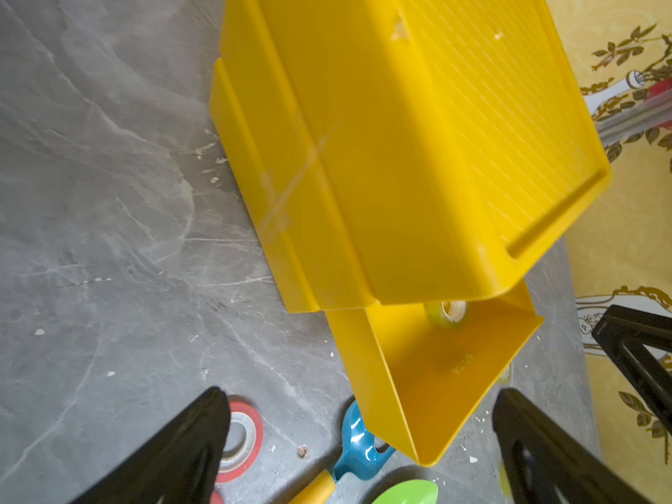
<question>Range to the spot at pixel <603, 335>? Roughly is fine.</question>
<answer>I'd say 17 cm.</answer>
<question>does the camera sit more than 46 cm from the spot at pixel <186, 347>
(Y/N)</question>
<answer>N</answer>
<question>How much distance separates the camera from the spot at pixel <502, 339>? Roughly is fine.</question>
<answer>About 25 cm from the camera.</answer>
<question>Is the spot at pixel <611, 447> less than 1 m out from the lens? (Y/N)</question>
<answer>Y</answer>
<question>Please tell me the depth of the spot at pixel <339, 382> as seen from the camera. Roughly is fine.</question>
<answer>The spot at pixel <339, 382> sits about 30 cm away.</answer>
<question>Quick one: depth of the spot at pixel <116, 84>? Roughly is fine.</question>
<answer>Depth: 26 cm.</answer>
